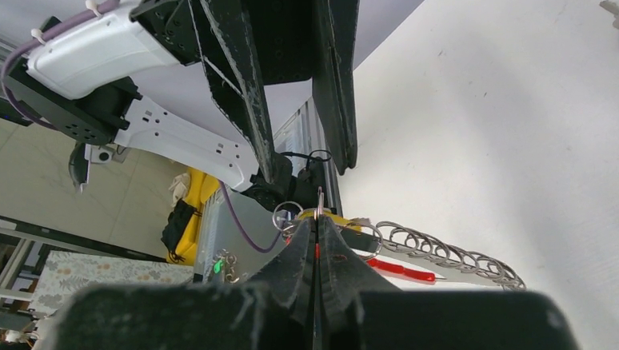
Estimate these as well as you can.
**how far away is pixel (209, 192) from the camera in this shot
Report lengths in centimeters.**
Depth: 260.3 cm.

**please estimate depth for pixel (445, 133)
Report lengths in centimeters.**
Looks like 46.5 cm.

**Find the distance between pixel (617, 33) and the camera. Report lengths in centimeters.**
About 33.9 cm.

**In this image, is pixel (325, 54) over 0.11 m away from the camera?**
yes

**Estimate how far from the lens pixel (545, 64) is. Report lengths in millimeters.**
Estimated at 387 mm.

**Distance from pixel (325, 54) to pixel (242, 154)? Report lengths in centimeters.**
Best guess: 42.4 cm.

